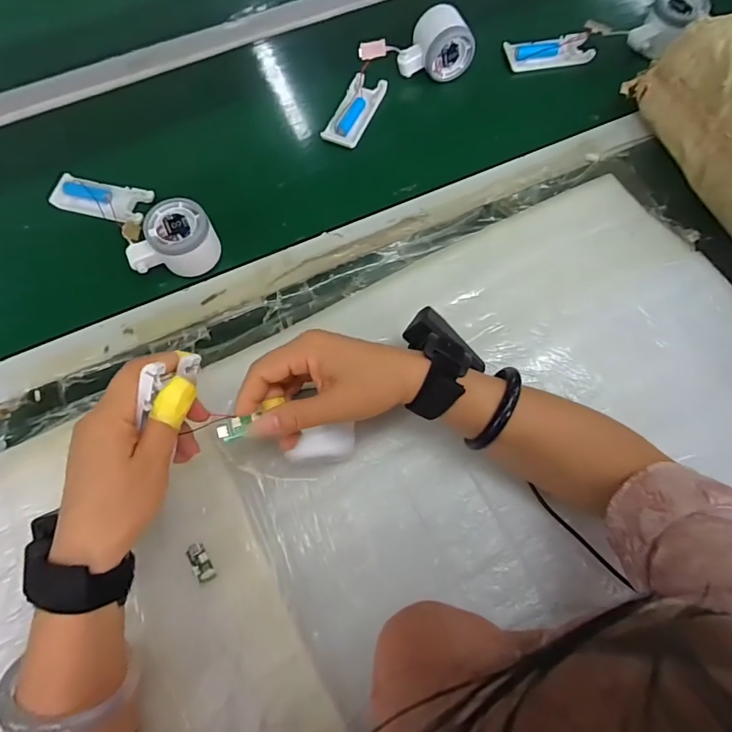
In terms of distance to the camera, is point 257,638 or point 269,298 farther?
point 269,298

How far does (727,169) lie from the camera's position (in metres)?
0.427

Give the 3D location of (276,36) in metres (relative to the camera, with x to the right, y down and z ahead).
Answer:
(-0.111, -0.410, 0.561)

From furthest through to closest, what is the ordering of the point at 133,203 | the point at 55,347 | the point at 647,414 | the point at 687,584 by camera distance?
the point at 647,414
the point at 133,203
the point at 55,347
the point at 687,584

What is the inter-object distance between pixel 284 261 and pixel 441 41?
0.309 meters

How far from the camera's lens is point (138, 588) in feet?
1.149

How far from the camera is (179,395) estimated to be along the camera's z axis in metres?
0.286

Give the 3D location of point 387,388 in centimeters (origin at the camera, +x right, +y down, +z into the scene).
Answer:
(1.5, 1.6, 31.1)

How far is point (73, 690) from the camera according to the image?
259mm

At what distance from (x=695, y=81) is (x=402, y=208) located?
0.985 feet

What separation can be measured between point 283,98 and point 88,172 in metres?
0.233

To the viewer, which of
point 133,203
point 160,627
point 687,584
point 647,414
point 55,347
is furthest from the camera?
point 647,414

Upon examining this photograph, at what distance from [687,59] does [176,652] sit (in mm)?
688

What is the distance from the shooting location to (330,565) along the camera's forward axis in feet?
1.198

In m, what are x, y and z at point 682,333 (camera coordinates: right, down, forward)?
(0.328, -0.034, 0.467)

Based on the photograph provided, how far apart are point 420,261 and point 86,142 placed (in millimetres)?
403

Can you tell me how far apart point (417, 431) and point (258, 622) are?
196 millimetres

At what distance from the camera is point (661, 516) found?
0.903 ft

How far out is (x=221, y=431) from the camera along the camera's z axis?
31.1 cm

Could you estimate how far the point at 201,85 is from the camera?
1.752 feet

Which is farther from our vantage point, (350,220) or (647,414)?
(647,414)

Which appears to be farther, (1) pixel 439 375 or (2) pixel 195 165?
(2) pixel 195 165

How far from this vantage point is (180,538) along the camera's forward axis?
0.364 m
